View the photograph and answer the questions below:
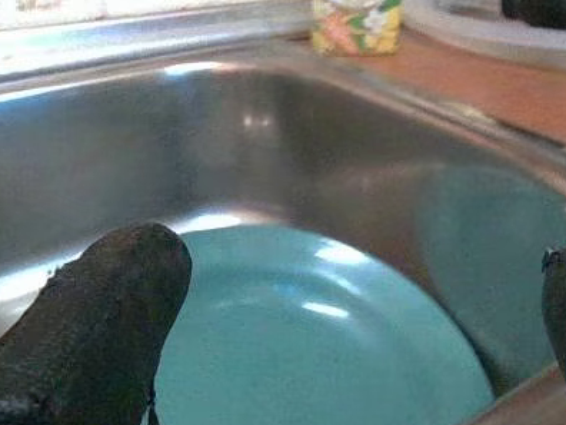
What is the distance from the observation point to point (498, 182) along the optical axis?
0.297 meters

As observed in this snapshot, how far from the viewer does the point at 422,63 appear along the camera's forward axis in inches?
18.09

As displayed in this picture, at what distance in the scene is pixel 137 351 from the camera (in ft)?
0.269

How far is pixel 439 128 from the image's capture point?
33.1cm

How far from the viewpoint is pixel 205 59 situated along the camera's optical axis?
462 millimetres

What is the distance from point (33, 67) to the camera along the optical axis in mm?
448

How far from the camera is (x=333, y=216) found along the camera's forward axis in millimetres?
441

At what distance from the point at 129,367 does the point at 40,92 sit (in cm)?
38.8

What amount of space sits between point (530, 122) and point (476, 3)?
8.58 inches

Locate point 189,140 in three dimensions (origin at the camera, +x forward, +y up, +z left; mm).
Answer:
(468, 57, 74)

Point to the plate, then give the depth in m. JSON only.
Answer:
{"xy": [298, 374], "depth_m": 0.323}

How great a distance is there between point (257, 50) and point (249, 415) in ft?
0.983

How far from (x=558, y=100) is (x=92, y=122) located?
328 millimetres

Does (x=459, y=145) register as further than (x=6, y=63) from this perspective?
No

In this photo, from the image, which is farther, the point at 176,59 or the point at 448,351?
the point at 176,59

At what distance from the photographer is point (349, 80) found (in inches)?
16.09

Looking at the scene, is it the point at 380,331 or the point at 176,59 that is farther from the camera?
the point at 176,59

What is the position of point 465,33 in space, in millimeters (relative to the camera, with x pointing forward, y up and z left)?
(467, 147, -150)
